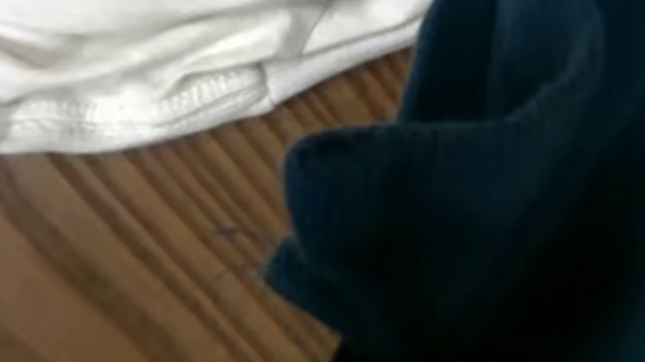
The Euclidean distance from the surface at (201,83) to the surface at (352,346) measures 4in.
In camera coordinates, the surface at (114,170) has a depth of 8in.
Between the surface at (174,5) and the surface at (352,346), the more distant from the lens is the surface at (174,5).
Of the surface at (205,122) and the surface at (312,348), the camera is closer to the surface at (205,122).
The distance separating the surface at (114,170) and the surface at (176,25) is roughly 2in.
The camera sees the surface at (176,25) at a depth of 7in.
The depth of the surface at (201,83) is 7in.
